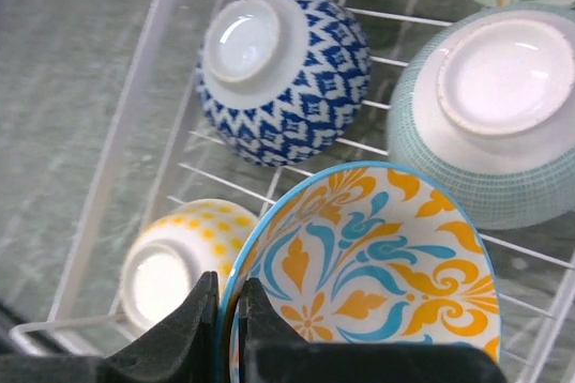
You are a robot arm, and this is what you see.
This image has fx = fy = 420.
- the yellow-dotted bowl @ [198, 239]–the blue-and-white bowl @ [284, 67] distance: 10.8 centimetres
- the blue-and-white bowl @ [284, 67] span across: 10.2 centimetres
- the blue-and-white bowl @ [284, 67] observed depth: 22.8 centimetres
- the yellow-dotted bowl @ [198, 239] camera range: 25.0 centimetres
